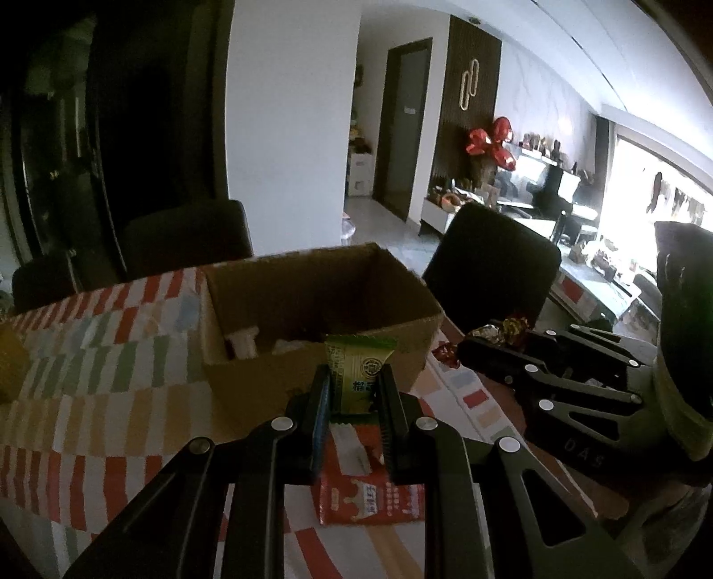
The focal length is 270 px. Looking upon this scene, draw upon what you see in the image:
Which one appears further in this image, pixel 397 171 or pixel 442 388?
pixel 397 171

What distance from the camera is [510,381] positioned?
117 mm

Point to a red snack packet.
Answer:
[370, 494]

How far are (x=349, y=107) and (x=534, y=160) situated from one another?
283.3cm

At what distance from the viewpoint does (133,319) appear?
40.9cm

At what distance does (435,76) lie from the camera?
1794mm

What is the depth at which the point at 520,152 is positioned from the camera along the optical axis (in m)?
2.408

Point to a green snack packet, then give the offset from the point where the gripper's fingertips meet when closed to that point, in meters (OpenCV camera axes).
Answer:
(358,369), offset (0.003, -0.005, -0.013)

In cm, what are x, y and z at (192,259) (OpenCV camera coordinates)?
(-42.7, -11.4, 63.3)

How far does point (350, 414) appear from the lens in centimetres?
12.1

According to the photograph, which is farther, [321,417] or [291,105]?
[291,105]

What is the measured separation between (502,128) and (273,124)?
2293mm

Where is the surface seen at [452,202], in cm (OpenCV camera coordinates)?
(85.4, -87.2, 215.8)

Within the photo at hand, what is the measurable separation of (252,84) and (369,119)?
9.192 ft

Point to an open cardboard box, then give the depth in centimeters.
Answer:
[312, 307], 37.9 centimeters

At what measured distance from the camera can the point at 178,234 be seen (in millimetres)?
604

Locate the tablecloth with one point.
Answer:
[98,369]

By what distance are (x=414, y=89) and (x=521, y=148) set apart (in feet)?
4.461

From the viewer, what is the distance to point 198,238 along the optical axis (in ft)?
2.068

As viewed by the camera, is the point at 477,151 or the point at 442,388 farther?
the point at 477,151

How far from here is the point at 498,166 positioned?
7.357 feet
